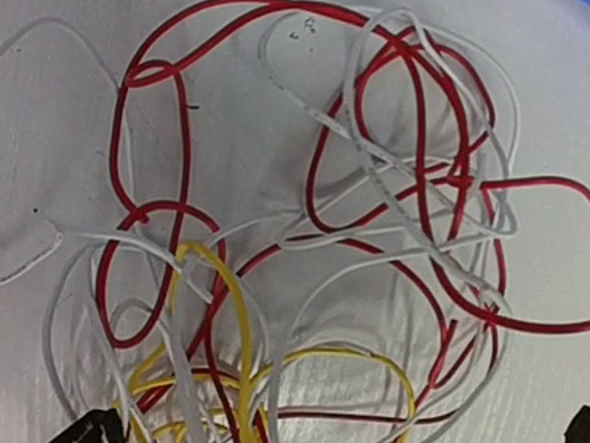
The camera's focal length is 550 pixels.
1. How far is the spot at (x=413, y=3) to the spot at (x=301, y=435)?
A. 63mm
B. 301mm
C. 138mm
C
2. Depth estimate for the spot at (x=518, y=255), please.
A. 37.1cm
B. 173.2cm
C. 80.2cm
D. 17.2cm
D
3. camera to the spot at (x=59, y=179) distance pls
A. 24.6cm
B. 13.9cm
B
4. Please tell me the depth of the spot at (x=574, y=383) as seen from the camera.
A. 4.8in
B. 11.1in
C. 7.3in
C
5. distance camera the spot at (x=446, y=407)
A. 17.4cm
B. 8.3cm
A
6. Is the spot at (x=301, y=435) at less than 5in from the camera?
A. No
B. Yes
A
